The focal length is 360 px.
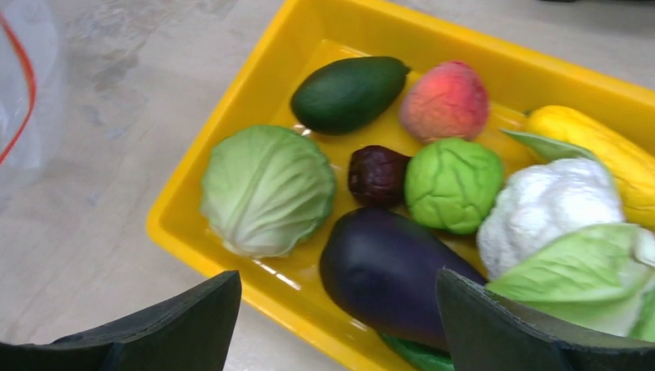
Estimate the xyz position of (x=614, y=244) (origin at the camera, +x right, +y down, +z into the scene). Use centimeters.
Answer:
(13.4, 2.7, 16.1)

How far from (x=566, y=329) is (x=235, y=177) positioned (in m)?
0.200

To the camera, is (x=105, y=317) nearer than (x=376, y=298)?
No

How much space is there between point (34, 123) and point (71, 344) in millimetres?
447

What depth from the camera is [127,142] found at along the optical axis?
37.2 centimetres

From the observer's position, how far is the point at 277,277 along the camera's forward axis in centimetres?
29.3

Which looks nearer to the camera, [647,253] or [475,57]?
[647,253]

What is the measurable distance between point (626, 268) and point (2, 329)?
485 mm

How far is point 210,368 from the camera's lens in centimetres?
11.2

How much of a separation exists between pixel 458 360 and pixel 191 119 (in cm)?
33.0

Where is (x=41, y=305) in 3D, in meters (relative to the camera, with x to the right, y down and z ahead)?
(-0.266, 0.111, 0.341)

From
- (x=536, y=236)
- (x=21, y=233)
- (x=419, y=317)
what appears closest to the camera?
(x=536, y=236)

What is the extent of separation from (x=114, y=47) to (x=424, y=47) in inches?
13.45

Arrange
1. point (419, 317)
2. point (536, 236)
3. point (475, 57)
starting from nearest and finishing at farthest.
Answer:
point (536, 236) < point (419, 317) < point (475, 57)

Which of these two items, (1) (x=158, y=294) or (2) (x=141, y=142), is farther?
(2) (x=141, y=142)

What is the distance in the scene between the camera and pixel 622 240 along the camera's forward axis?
163 mm

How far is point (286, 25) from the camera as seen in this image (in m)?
0.301

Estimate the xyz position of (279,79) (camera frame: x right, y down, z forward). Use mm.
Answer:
(-42, -93, 322)

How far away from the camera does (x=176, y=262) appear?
32.6cm

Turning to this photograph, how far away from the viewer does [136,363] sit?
0.233 feet

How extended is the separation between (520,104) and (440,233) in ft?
0.400

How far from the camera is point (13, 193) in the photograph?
0.384 m

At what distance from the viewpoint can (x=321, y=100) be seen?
27.7 centimetres
